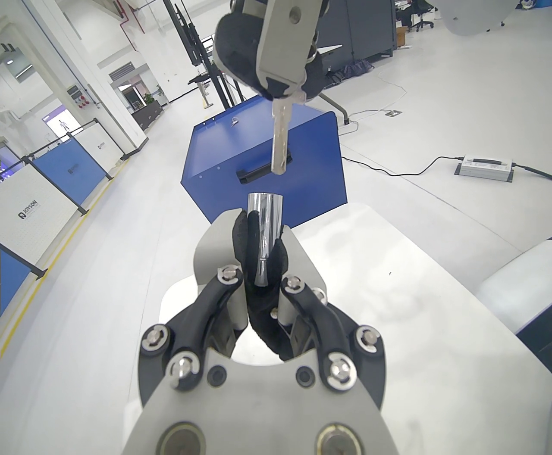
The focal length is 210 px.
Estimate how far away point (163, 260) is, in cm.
175.7
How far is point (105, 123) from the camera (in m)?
4.682
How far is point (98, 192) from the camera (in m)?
4.082
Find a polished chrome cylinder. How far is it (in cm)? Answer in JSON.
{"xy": [264, 224], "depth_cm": 10.7}
